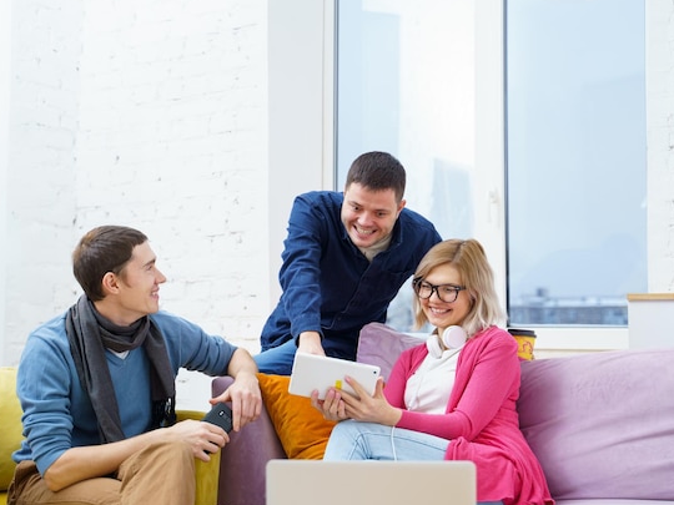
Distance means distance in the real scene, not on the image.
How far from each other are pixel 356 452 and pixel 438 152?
2132 mm

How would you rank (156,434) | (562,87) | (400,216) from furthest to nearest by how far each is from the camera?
1. (562,87)
2. (400,216)
3. (156,434)

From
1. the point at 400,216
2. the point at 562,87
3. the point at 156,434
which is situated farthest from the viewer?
the point at 562,87

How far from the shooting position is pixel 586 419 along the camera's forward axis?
2.63m

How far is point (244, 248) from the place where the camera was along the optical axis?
14.0ft

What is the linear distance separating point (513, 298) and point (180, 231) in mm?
1490

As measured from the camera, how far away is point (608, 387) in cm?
265

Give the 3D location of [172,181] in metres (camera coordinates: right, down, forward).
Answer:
(-0.74, -0.32, 4.48)

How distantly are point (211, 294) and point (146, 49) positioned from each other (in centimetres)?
119

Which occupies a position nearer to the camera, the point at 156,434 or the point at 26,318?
the point at 156,434

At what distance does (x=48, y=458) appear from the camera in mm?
2347

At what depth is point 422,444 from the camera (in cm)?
243

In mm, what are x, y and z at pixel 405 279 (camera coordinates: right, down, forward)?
(215, 87, 3156)

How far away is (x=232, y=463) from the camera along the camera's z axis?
8.91 feet

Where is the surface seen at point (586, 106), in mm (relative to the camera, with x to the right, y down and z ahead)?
(979, -574, 3936)

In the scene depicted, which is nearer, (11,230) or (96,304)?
(96,304)

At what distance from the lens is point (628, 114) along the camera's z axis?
383cm

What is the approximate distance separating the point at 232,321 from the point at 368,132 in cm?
103

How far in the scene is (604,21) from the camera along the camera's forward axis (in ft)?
12.8

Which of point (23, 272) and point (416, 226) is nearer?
point (416, 226)

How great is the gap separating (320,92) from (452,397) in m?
2.14

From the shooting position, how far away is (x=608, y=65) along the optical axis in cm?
389

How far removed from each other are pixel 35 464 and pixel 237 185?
205 centimetres
